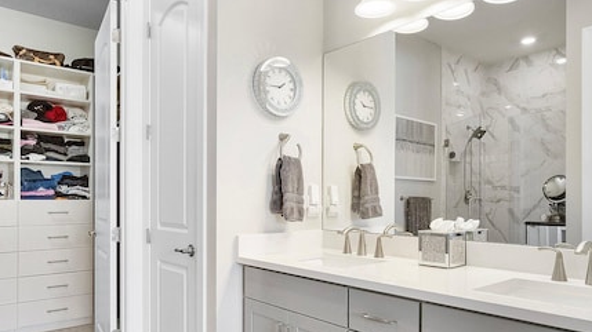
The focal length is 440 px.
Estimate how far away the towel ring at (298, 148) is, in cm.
222.9
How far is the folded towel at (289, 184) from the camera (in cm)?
215.0
